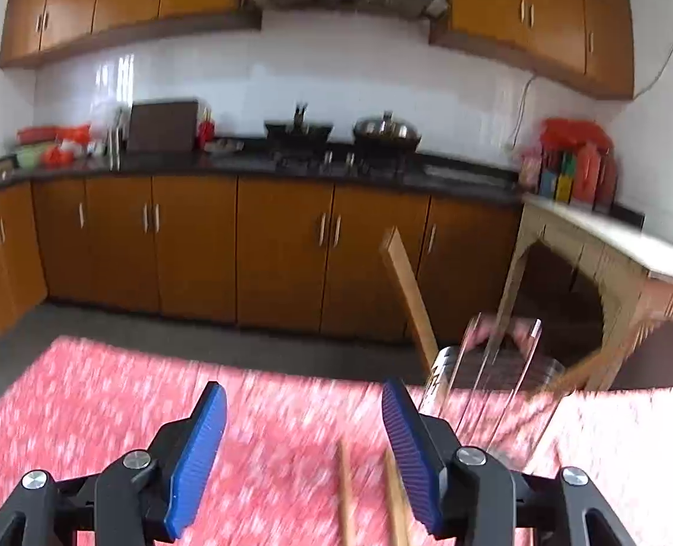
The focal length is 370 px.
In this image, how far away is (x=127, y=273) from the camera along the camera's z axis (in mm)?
1484

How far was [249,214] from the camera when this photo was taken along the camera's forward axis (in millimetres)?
1382

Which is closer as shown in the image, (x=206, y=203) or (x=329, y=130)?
(x=206, y=203)

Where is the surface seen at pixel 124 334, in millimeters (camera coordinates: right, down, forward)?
(-951, 271, 1436)

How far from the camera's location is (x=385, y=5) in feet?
4.443

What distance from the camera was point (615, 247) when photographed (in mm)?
729

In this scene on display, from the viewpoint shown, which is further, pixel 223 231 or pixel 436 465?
pixel 223 231

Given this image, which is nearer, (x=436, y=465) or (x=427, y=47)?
(x=436, y=465)

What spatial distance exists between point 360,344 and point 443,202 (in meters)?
0.719

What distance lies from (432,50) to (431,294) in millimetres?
1259

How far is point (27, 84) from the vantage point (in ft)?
4.957

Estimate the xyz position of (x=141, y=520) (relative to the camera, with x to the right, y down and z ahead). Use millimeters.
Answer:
(-37, 48, 52)

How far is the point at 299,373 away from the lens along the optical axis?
1389 mm

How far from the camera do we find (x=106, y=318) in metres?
1.525

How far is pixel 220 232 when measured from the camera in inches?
55.56

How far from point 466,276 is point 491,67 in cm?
117.3

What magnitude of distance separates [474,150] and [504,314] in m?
0.911

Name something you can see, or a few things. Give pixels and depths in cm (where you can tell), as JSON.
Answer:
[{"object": "tabletop", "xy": [69, 442], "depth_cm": 28.0}, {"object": "clear glass cup", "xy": [491, 402]}]
